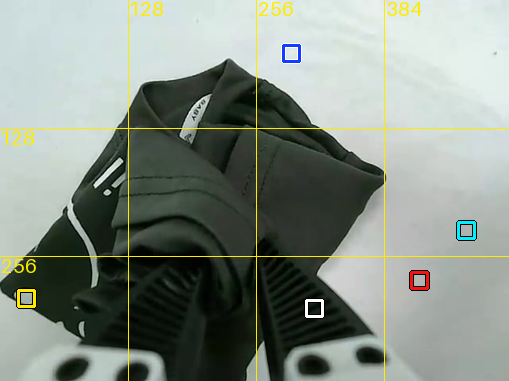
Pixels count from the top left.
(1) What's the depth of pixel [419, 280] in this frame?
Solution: Around 196 mm
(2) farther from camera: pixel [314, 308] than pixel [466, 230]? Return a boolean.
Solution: False
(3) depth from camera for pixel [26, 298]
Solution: Around 175 mm
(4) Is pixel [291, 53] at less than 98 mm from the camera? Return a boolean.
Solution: False
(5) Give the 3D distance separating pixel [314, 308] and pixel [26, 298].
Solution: Around 154 mm
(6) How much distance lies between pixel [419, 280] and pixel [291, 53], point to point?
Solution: Around 138 mm
